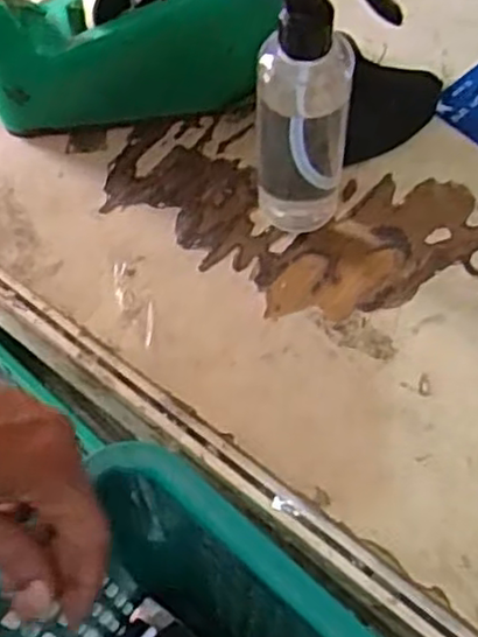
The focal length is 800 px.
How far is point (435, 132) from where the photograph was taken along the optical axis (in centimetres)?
52.8

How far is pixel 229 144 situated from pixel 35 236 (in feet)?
0.461

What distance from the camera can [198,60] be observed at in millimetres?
490

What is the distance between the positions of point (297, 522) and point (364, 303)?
0.130 meters

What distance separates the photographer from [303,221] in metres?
0.488

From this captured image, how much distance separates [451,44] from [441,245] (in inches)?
6.83

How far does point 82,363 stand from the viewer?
1.520 feet

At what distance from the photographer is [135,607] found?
626 mm

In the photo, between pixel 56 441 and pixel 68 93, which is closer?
pixel 56 441

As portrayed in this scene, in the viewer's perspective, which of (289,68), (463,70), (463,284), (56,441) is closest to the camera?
(56,441)

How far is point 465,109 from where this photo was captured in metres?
0.540

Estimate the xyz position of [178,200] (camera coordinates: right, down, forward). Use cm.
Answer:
(-3.8, -7.6, 50.5)

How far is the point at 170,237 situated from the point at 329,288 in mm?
102

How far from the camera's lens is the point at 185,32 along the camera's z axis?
47.7 cm

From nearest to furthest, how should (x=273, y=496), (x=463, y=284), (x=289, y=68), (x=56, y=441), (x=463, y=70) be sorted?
(x=56, y=441)
(x=289, y=68)
(x=273, y=496)
(x=463, y=284)
(x=463, y=70)

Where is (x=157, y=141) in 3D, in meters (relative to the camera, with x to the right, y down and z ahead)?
(-0.054, -0.118, 0.528)

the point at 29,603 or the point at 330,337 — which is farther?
the point at 330,337

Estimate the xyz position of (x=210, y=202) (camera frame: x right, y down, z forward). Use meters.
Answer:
(-0.018, -0.074, 0.505)

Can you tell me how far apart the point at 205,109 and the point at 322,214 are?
0.363ft

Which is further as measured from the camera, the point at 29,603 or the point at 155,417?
the point at 155,417

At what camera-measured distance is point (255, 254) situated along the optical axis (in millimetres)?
489

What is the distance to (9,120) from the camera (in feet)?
1.705

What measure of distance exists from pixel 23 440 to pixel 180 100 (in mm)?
271
